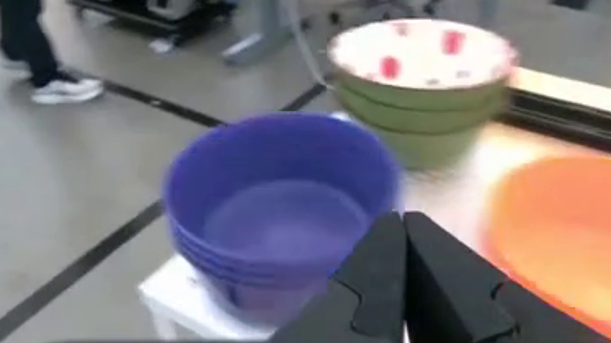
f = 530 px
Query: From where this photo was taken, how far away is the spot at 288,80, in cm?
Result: About 270.1 centimeters
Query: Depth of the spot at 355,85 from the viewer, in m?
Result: About 0.317 meters
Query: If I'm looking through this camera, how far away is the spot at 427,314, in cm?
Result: About 8.3 centimeters
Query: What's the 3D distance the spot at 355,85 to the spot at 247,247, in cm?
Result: About 11.4 centimeters
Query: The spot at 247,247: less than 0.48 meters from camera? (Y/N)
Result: Y
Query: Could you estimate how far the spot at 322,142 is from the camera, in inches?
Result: About 12.1 inches
